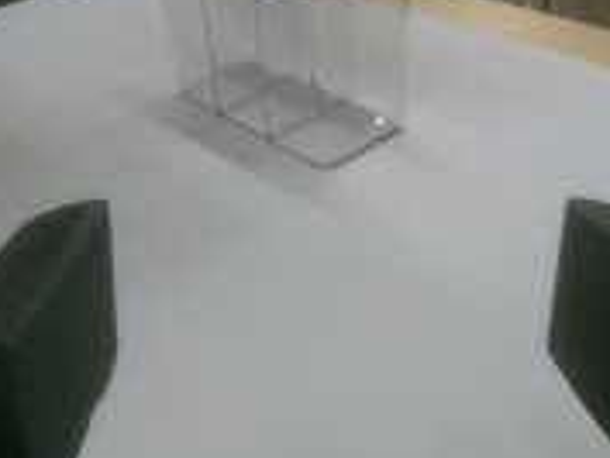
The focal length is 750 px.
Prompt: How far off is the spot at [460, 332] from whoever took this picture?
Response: ~27.2 centimeters

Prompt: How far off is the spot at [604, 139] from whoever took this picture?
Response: ~36.9 centimeters

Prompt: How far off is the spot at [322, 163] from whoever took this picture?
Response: ~35.7 centimeters

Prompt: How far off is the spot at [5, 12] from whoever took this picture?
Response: ~53.4 centimeters

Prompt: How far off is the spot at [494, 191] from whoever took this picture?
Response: ~33.8 centimeters

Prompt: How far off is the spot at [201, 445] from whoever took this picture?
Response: ~23.6 centimeters

